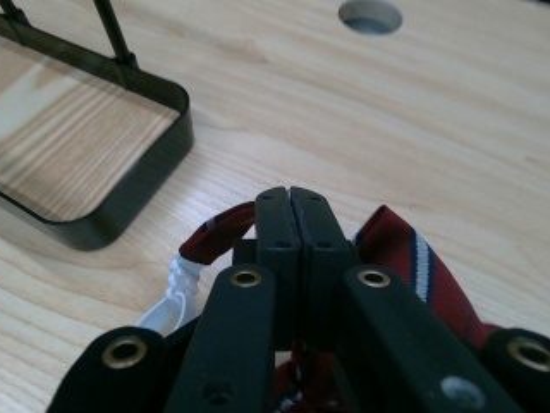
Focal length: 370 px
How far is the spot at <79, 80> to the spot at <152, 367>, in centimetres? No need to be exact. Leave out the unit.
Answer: 23
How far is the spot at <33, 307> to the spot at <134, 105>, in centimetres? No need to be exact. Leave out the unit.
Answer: 12
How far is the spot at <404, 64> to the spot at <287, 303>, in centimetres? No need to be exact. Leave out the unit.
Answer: 23
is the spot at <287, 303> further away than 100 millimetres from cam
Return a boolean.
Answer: False
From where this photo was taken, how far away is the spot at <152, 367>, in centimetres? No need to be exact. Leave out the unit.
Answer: 6
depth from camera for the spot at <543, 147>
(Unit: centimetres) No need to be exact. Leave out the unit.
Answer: 23
